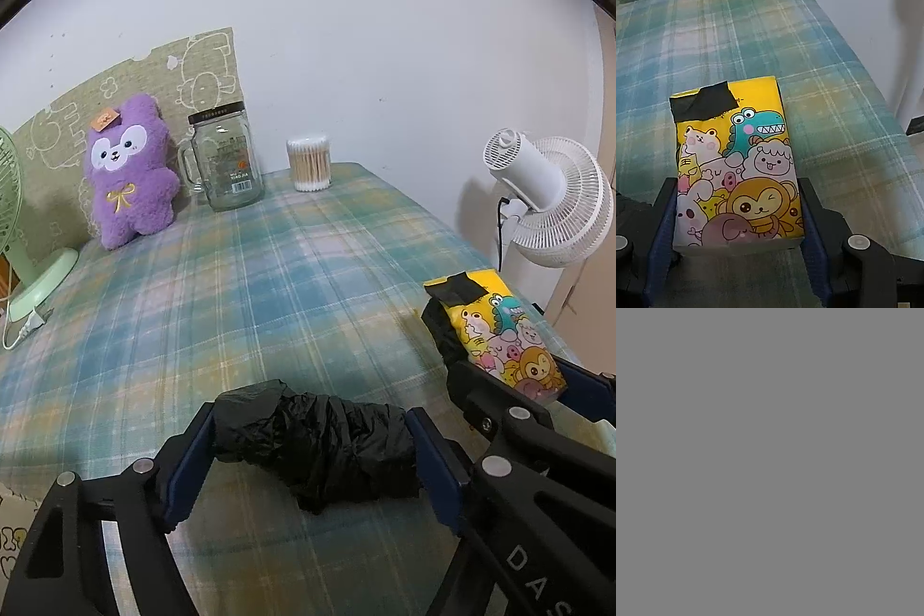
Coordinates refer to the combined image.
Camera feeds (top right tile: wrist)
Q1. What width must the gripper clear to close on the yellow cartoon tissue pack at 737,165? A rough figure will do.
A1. 5 centimetres

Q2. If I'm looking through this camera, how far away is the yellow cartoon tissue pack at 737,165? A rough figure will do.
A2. I'd estimate 11 centimetres.

